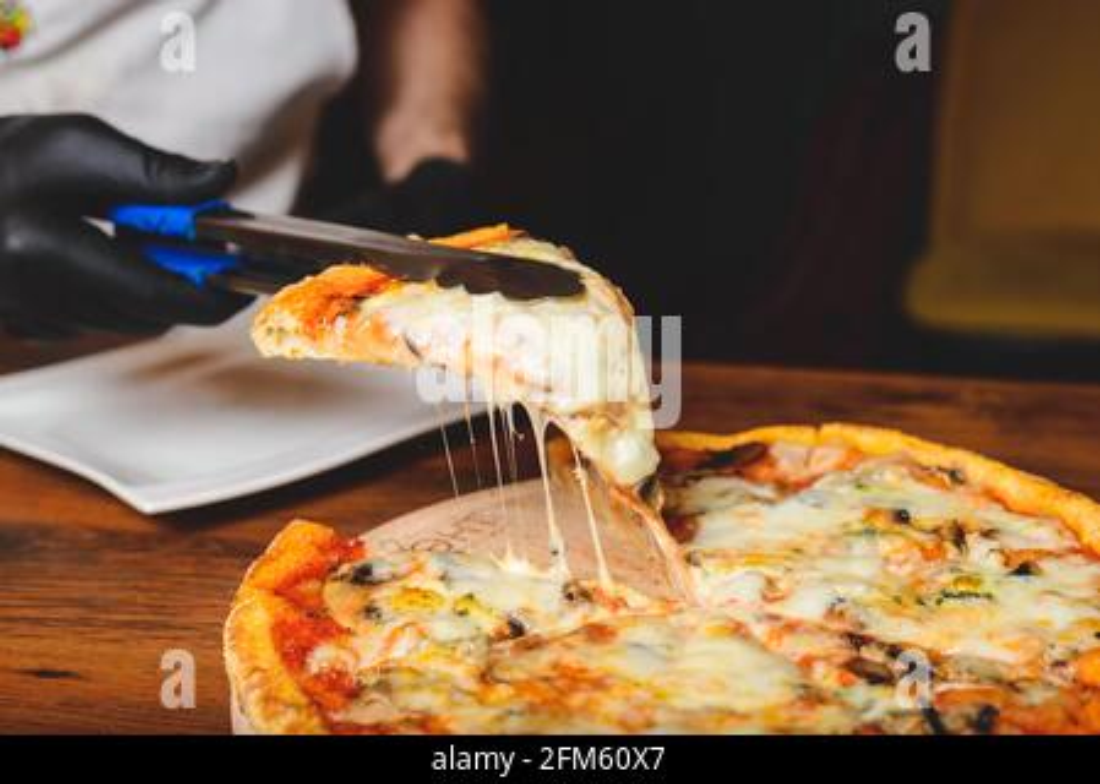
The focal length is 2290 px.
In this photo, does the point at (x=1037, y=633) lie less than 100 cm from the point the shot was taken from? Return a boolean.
True
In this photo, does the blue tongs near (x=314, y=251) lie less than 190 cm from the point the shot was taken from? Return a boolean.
True
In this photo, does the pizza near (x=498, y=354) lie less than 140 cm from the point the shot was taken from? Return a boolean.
True
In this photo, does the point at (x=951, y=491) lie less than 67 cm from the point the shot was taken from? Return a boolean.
False
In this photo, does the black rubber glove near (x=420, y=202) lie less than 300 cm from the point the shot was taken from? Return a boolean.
True
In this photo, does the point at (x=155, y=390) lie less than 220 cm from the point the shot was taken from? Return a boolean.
True
